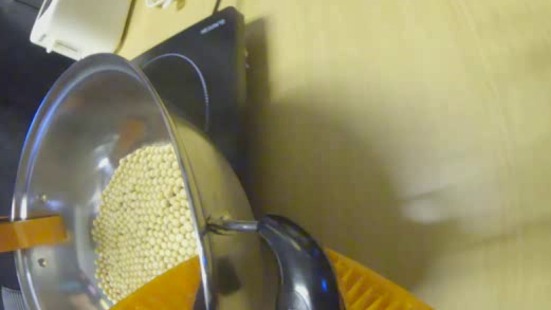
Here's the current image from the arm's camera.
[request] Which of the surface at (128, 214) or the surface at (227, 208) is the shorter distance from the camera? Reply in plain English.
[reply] The surface at (227, 208).
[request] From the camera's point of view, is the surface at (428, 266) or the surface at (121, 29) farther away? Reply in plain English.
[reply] The surface at (121, 29), I'd say.
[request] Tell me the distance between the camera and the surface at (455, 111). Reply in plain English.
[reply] 15.7 cm.
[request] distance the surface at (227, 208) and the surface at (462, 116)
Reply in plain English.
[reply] I get 12.5 cm.
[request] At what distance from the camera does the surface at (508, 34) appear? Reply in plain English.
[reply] It's about 14.0 cm away.
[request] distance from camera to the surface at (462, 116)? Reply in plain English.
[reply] The depth is 15.4 cm.
